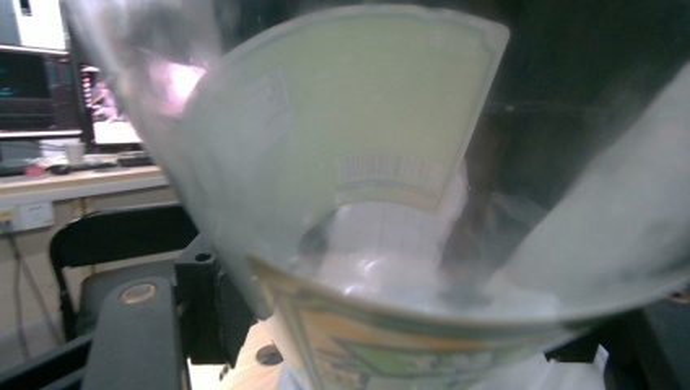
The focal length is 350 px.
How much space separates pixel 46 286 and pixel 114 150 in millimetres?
707

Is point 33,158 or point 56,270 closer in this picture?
point 56,270

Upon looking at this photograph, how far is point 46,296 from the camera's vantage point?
128.6 centimetres

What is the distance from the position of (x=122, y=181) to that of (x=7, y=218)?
0.36m

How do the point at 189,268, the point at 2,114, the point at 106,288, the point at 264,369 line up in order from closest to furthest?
the point at 189,268
the point at 264,369
the point at 106,288
the point at 2,114

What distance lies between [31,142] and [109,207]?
481 mm

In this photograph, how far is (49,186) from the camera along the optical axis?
48.61 inches

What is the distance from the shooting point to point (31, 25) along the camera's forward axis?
1.45 metres

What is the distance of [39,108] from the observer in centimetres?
148.3

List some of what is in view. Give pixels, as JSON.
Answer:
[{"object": "bottle", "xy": [366, 203]}]

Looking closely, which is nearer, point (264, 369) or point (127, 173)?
point (264, 369)

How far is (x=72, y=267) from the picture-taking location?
92.7cm

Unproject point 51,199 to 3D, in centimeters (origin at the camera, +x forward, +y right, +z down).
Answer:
(123.3, -103.6, 1.3)

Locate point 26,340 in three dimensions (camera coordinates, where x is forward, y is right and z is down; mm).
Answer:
(1280, -1161, 530)

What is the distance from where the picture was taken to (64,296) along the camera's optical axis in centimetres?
97.4

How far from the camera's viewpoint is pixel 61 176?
1.33 m

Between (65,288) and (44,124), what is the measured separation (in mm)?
930

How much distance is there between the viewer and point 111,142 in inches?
65.68
